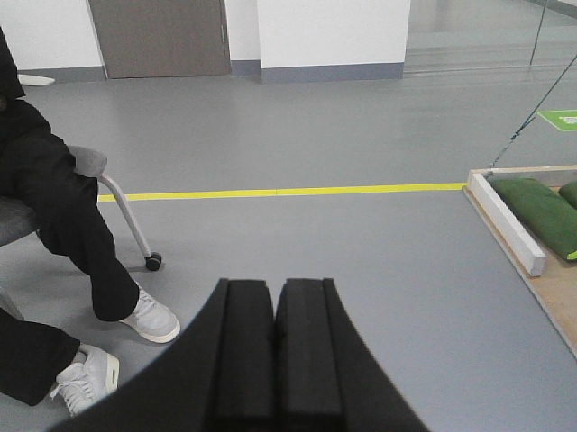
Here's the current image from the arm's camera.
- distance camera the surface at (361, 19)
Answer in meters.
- 2.84 m
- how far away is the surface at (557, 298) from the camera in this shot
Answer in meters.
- 1.27 m
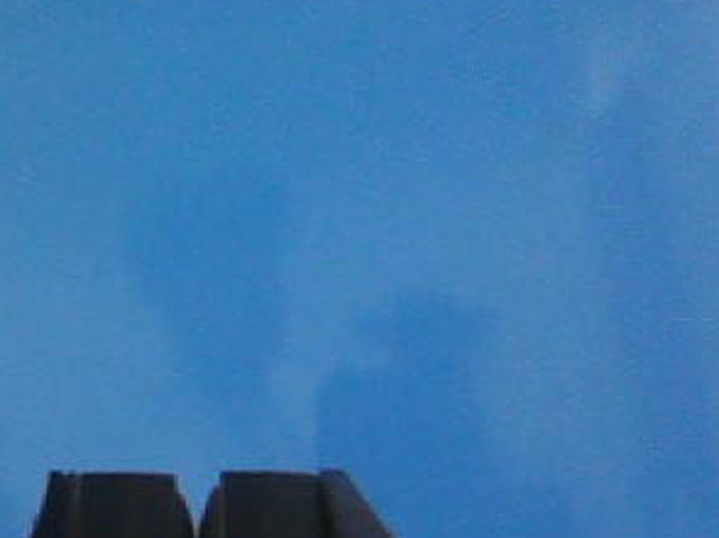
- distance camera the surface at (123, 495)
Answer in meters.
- 0.10 m
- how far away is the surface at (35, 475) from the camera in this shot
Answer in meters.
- 0.25 m
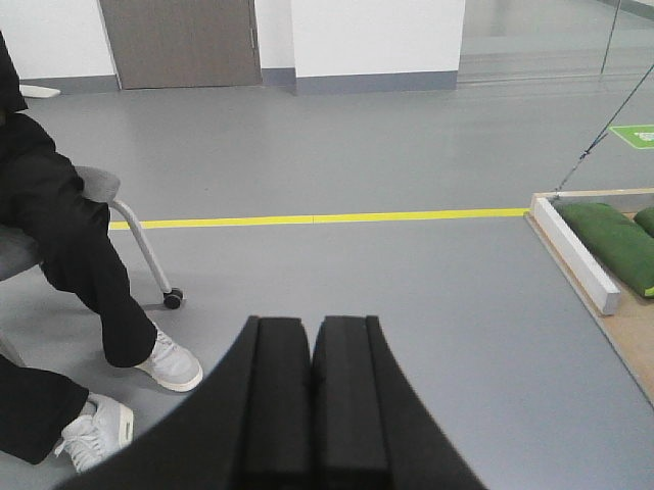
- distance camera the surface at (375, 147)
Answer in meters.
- 2.37 m
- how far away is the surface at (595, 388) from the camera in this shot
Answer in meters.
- 1.17 m
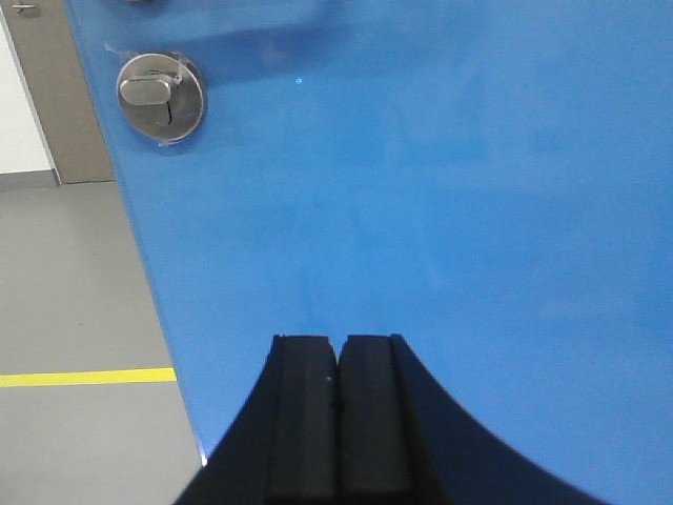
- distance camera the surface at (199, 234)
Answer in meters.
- 0.37 m
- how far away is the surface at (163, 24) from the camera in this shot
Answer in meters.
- 0.31 m
